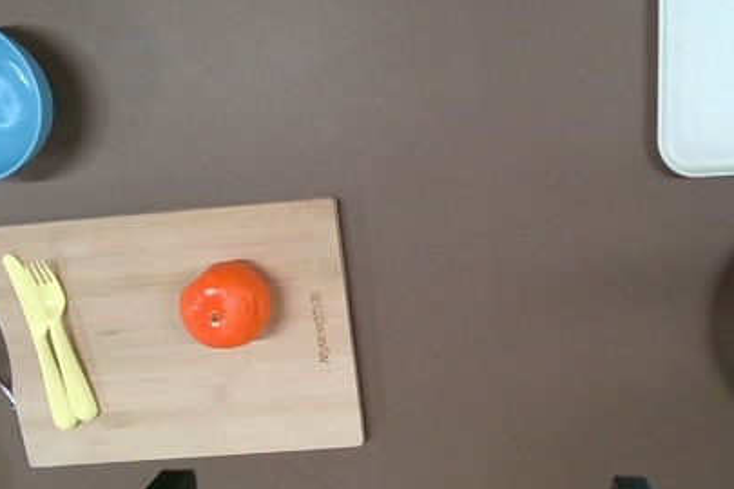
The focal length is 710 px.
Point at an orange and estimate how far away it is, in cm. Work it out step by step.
Pixel: (223, 306)
Opposite edges: (180, 304), (270, 304)
Span in the image = 270 - 180 = 90 px
True span ≈ 7.4 cm
Distance from the camera = focal length · true span / span in the image = 710 · 7.4 / 90 = 58.4 cm
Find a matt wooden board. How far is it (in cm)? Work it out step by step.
Pixel: (176, 397)
Opposite edges: (8, 351), (349, 321)
Span in the image = √((349 - 8)² + (351 - 321)²) = 342 px
True span ≈ 32.4 cm
Distance from the camera = focal length · true span / span in the image = 710 · 32.4 / 342 = 67.3 cm
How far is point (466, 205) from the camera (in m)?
0.634
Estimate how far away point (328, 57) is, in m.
0.610
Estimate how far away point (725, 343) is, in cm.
65.9
